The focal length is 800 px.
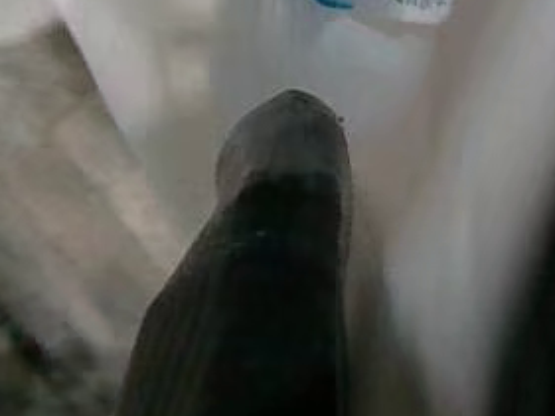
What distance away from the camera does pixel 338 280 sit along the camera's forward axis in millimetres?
63

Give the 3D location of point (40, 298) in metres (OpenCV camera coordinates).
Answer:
(-0.221, 0.083, 0.786)

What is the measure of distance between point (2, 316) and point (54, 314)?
1.77 inches

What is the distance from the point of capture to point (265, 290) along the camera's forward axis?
62 millimetres

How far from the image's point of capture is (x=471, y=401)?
67mm

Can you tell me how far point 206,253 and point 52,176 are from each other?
2.619ft

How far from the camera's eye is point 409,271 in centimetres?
7.1

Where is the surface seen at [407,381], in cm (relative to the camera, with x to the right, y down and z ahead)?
(1.1, 1.5, 6.9)

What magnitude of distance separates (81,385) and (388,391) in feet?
2.41

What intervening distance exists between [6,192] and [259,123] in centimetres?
78.9

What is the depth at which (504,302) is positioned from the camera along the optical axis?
64 mm

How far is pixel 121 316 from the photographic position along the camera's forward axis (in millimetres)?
795

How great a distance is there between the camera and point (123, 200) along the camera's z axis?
837 mm

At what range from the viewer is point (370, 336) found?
7.2 centimetres

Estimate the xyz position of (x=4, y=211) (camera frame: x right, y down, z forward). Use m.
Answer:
(-0.266, 0.002, 0.810)

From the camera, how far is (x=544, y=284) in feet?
0.20
